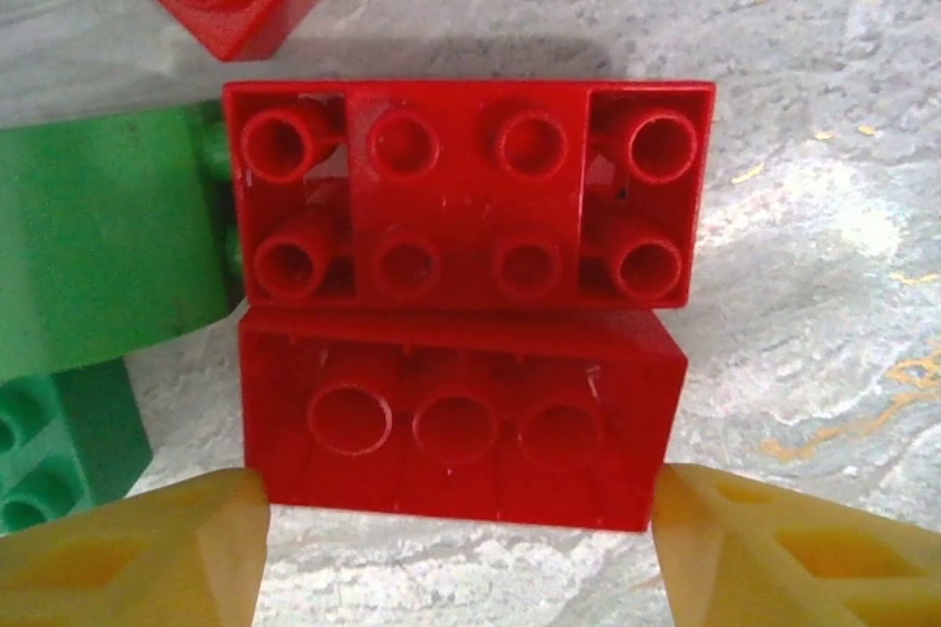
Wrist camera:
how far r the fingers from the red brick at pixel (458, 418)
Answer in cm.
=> Around 1.2 cm to the red brick at pixel (458, 418).
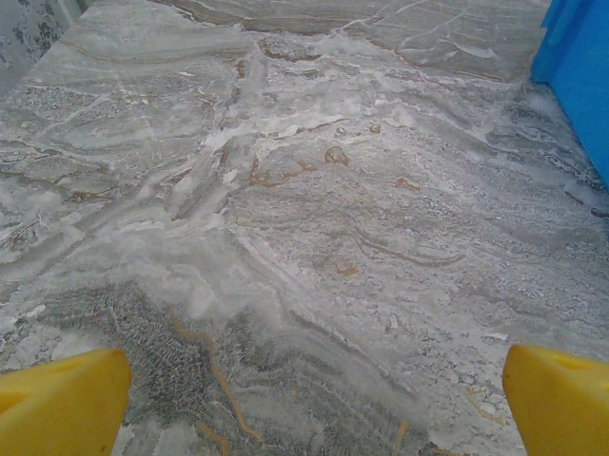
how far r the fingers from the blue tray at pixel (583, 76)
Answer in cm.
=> Around 22.9 cm to the blue tray at pixel (583, 76).
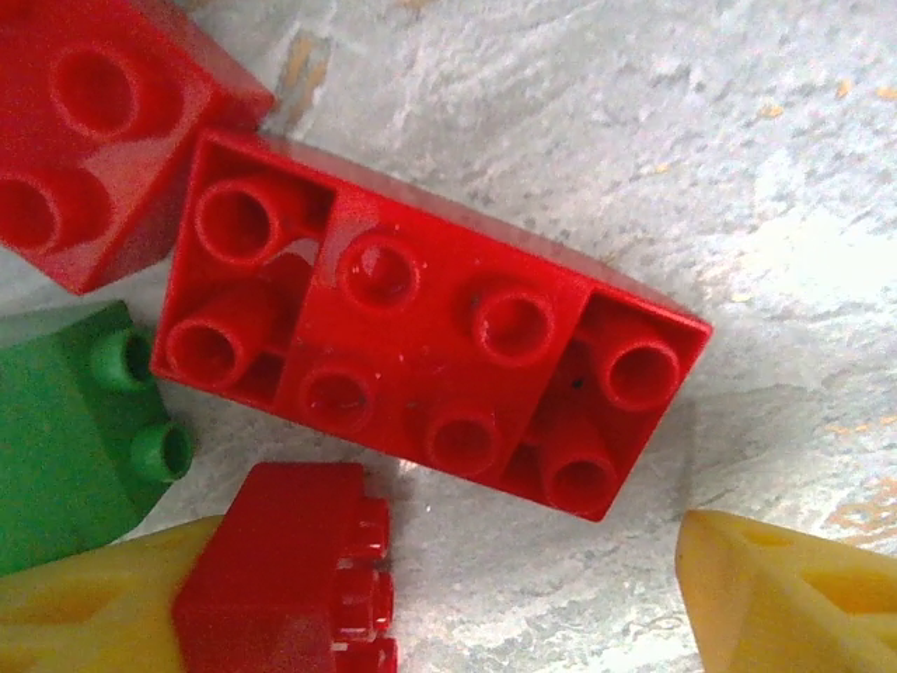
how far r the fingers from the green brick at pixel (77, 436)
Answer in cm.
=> Around 6.0 cm to the green brick at pixel (77, 436).
